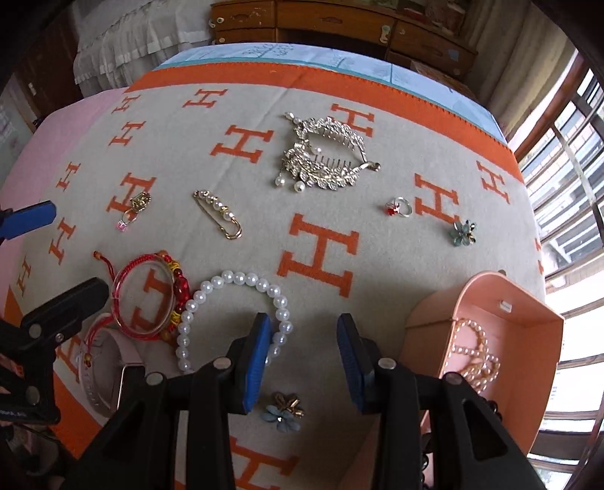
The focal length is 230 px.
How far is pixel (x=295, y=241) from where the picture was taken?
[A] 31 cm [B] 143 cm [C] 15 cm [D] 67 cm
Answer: C
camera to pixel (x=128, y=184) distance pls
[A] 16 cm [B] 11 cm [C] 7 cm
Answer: A
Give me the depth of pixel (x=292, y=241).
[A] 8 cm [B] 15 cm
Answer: B
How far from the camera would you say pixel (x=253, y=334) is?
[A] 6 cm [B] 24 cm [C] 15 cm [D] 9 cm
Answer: D
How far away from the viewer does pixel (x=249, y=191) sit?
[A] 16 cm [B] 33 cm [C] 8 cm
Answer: A
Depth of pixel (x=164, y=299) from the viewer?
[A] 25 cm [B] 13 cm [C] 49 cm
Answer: B
